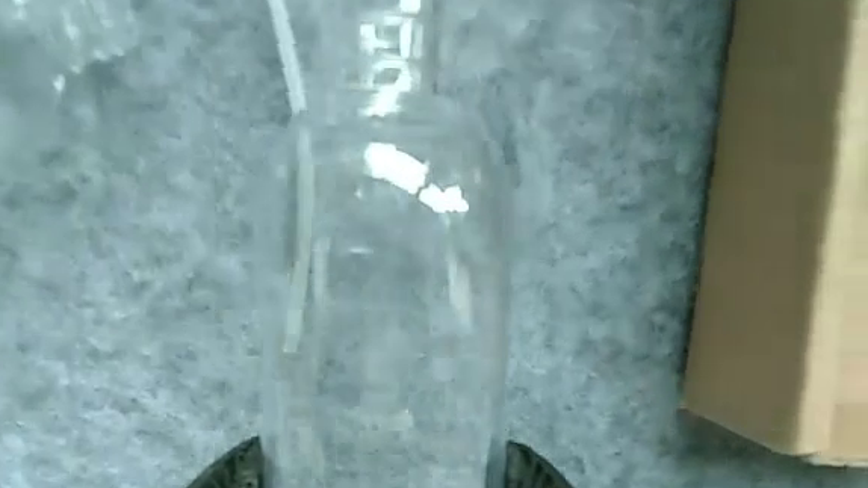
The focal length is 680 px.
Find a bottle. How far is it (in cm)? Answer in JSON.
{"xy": [381, 277], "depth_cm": 13.1}
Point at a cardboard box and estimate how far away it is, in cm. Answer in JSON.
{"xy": [779, 337], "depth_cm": 11.9}
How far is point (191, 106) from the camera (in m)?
0.14
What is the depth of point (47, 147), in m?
0.14
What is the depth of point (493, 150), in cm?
14.5
